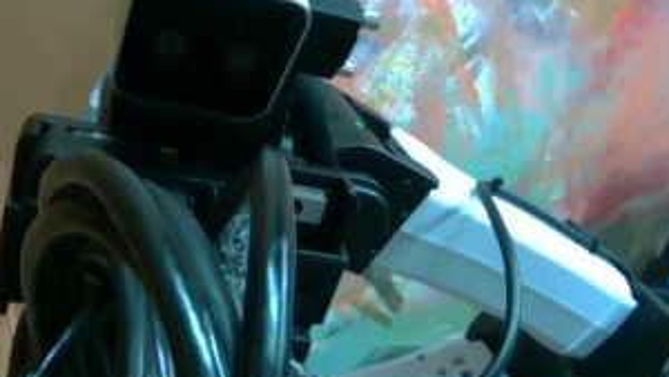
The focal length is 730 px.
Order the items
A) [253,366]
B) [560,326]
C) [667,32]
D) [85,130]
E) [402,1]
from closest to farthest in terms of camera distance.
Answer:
1. [253,366]
2. [85,130]
3. [560,326]
4. [402,1]
5. [667,32]

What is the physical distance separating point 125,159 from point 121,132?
1.0cm

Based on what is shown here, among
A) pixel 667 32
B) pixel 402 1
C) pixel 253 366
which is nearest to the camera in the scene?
pixel 253 366

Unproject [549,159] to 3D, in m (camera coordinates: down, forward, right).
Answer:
(-0.052, 1.291, 0.364)

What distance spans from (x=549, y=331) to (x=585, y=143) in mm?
945

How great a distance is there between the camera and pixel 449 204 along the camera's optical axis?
34.9 cm

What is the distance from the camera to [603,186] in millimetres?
1389

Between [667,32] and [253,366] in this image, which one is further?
[667,32]

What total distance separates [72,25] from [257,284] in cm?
79.6

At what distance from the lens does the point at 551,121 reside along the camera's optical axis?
48.88 inches

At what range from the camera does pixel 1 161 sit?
0.85 m

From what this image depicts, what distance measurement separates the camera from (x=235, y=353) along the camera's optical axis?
0.251 ft

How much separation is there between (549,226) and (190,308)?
0.36 metres

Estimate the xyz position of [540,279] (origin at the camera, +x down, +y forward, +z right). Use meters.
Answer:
(0.048, 0.408, 0.109)

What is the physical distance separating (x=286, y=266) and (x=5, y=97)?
2.708 feet

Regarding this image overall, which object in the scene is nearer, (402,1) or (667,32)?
(402,1)

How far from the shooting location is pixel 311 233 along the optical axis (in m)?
0.23

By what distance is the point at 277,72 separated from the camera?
0.605 feet

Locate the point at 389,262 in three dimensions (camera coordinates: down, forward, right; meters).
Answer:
(0.034, 0.352, 0.025)

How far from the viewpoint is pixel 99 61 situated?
0.83m

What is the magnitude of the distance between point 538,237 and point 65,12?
1.984ft

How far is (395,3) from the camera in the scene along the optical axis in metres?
0.99
